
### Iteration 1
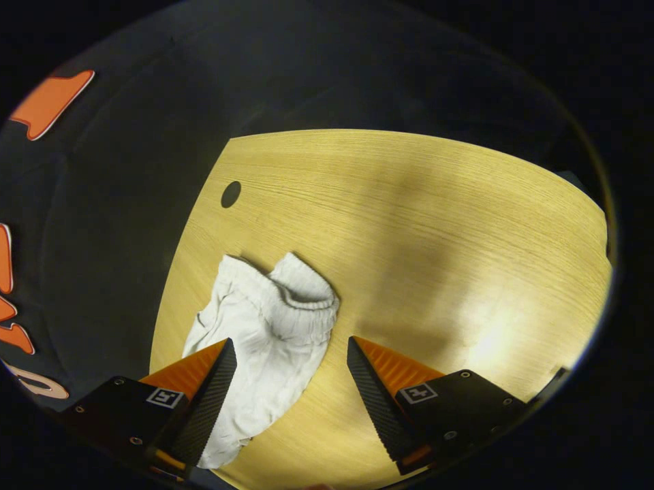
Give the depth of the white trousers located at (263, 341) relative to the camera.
Approximately 0.216 m.
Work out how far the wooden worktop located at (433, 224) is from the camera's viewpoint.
Approximately 0.189 m.
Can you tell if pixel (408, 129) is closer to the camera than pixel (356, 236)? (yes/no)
No.

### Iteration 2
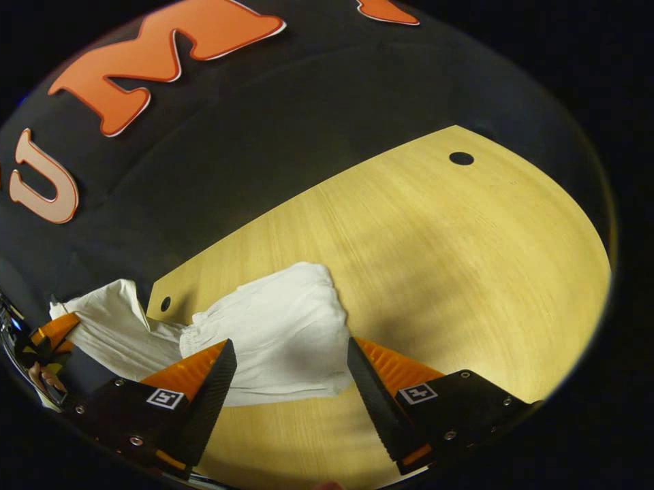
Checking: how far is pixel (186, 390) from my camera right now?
Approximately 0.062 m.
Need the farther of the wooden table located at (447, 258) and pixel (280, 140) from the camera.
Pixel (280, 140).
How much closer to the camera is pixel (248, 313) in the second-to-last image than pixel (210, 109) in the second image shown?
0.042 m.
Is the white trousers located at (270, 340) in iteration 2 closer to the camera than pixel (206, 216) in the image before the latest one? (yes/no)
Yes.
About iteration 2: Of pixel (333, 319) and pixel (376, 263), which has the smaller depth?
Pixel (333, 319).
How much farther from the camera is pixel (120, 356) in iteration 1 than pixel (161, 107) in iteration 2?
0.081 m.
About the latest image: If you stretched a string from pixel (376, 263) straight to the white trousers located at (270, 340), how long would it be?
Approximately 0.212 m.
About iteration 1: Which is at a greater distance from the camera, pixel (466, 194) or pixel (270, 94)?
Pixel (270, 94).
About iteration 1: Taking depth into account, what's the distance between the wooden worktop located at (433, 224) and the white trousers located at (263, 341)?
Approximately 0.225 m.
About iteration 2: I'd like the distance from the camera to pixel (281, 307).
Approximately 0.323 m.
